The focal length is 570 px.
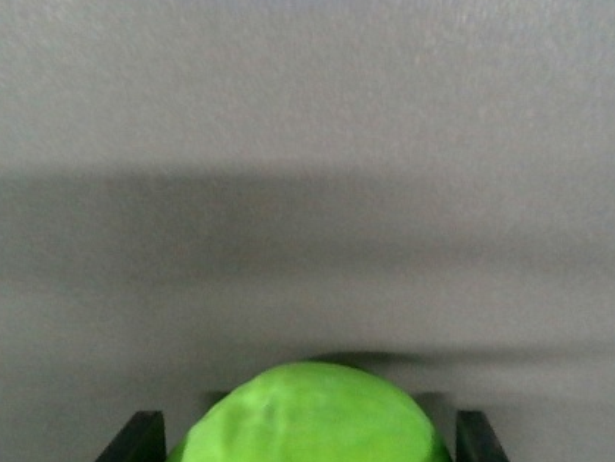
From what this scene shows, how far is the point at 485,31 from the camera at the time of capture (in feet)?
0.428

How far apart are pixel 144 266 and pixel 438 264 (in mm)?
76

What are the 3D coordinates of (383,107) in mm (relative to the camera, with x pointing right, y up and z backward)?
(18, 30, -137)

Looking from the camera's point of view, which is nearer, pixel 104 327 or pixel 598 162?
pixel 598 162

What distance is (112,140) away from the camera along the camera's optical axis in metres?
0.143

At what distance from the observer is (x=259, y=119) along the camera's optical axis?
5.49 inches

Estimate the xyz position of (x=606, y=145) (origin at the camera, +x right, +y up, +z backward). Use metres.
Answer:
(0.073, 0.021, -0.134)

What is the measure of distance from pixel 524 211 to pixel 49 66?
0.122m

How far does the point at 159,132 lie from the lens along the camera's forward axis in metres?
0.142

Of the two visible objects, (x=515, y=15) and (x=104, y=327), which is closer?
(x=515, y=15)

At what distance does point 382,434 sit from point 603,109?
0.092 metres

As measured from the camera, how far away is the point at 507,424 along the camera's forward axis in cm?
15.4

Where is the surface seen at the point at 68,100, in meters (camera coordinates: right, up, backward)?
(-0.058, 0.032, -0.142)

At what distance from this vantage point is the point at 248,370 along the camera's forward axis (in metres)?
0.155

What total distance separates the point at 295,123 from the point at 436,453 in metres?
0.085

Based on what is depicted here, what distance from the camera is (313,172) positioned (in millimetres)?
141

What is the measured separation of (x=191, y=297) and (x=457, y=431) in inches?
3.12

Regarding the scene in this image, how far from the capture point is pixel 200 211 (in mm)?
146

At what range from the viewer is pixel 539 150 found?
13.6cm

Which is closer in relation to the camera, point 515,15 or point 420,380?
point 515,15
